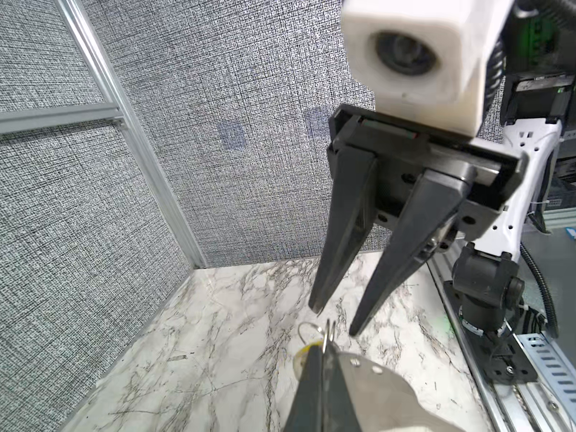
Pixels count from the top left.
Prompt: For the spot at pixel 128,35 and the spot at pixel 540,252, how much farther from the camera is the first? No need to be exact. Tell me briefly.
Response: The spot at pixel 128,35 is 0.15 metres farther back.

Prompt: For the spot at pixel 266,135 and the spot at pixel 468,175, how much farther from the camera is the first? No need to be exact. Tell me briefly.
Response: The spot at pixel 266,135 is 0.55 metres farther back.

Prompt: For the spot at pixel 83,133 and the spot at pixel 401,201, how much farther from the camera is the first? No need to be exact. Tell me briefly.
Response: The spot at pixel 83,133 is 0.49 metres farther back.

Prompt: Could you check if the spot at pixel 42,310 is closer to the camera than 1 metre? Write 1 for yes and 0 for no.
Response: 1

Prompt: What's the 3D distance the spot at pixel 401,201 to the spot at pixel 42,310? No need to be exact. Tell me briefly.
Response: Estimated: 0.68 metres.

